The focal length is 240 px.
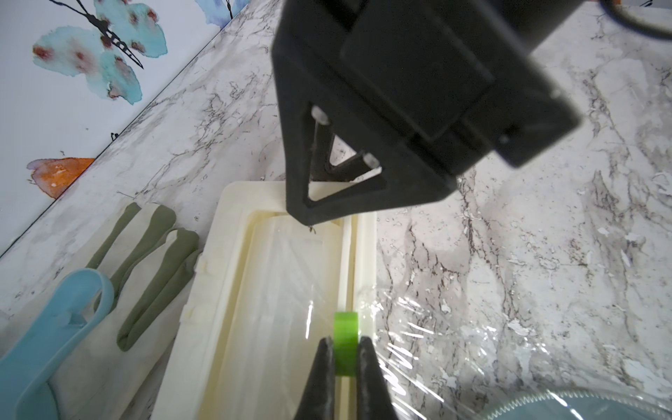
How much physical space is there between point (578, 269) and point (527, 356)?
78 millimetres

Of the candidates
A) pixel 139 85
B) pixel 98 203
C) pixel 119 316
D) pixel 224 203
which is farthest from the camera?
pixel 139 85

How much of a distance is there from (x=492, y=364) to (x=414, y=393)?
0.184 feet

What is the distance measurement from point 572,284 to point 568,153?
0.123 m

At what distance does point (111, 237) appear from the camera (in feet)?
0.674

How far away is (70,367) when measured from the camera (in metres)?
0.165

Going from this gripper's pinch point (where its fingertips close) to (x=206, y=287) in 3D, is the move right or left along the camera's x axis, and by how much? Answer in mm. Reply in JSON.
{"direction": "left", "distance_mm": 69}

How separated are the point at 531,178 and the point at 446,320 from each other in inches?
5.89

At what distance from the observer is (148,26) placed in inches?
12.10

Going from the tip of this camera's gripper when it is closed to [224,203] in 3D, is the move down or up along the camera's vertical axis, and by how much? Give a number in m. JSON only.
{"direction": "up", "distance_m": 0.056}

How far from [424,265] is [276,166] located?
16.6cm

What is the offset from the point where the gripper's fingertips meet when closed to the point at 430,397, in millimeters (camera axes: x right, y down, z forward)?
(59, 60, 57)

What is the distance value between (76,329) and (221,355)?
0.371 feet

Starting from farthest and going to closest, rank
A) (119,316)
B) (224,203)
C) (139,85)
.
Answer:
(139,85)
(119,316)
(224,203)

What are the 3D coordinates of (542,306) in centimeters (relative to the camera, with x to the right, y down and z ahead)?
(14.7, 6.2, 17.0)

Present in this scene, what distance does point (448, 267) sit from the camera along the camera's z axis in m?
0.186

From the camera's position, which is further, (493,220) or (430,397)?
(493,220)

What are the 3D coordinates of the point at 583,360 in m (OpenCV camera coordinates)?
(0.162, 0.090, 0.155)

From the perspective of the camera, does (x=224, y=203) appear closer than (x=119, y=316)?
Yes

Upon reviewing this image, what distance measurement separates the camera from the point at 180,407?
4.16 inches

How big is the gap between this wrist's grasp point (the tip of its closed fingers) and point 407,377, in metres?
0.092

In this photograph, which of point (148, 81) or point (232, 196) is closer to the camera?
point (232, 196)

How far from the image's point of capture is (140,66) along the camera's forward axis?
1.019 feet

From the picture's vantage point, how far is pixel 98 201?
239mm

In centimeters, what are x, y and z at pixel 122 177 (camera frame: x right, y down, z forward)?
(-23.1, -3.7, 25.0)

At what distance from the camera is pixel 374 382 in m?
0.068

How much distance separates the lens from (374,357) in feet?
0.253
